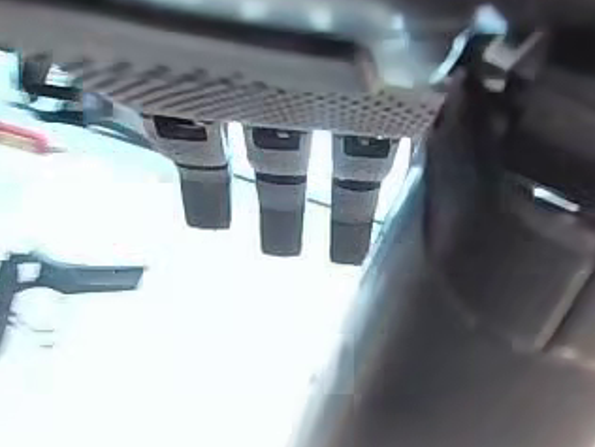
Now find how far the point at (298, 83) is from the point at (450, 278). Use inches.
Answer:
1.1 in
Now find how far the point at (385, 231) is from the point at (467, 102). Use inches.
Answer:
0.8 in
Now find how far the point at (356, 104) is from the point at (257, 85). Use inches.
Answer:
0.5 in
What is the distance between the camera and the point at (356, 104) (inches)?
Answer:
2.9 in
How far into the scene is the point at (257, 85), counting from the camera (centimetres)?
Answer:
7.1 cm
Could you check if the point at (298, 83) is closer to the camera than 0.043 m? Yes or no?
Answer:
no
